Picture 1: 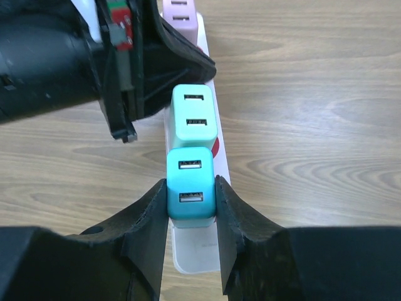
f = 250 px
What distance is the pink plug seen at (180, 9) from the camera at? ~18.7 cm
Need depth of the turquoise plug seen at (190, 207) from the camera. ~12.1 cm
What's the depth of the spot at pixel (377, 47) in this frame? ~25.2 cm
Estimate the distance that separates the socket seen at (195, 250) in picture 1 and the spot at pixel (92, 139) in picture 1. ~22.3 cm
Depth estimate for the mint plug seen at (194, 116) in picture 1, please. ~12.2 cm
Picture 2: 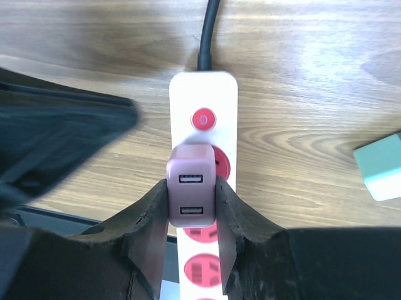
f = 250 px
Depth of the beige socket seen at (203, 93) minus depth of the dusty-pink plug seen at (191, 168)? ~3.0 cm
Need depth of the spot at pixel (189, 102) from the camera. ~16.0 cm
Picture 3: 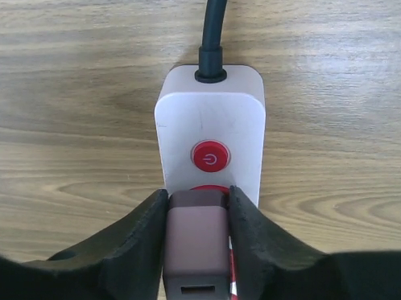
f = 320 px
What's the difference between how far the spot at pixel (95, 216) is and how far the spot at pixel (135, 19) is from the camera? ~8.3 cm
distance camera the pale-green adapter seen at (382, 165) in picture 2 ~17.3 cm
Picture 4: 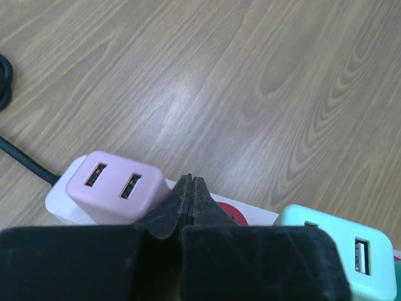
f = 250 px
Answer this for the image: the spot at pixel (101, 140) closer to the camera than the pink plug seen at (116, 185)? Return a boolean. false
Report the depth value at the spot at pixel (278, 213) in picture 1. ~27.7 cm
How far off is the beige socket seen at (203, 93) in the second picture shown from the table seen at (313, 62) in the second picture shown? ~8.0 cm
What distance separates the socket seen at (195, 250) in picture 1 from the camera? ~16.0 cm
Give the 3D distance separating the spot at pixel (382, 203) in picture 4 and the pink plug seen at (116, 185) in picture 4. ~28.8 cm
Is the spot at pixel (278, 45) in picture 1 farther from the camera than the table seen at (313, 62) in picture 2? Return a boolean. true
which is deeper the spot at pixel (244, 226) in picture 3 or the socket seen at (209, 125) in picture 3 the socket seen at (209, 125) in picture 3
